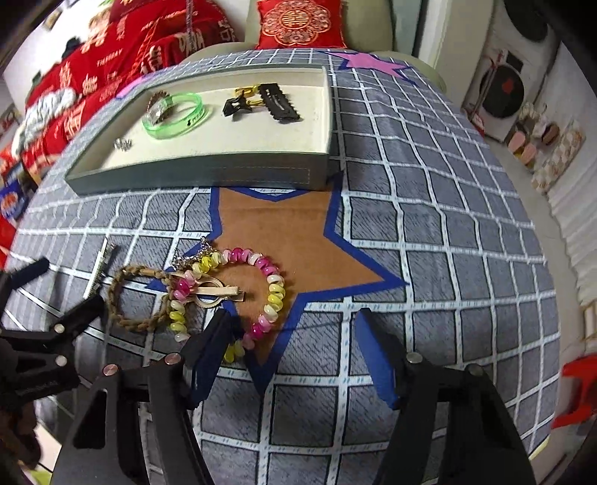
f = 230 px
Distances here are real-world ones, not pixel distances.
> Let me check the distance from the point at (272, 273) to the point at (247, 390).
approx. 67 mm
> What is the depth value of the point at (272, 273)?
approx. 130 mm
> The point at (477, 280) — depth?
approx. 127 mm
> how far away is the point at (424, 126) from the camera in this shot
approx. 214 mm
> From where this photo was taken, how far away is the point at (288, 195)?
approx. 160 mm
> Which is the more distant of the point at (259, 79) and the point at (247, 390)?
the point at (259, 79)
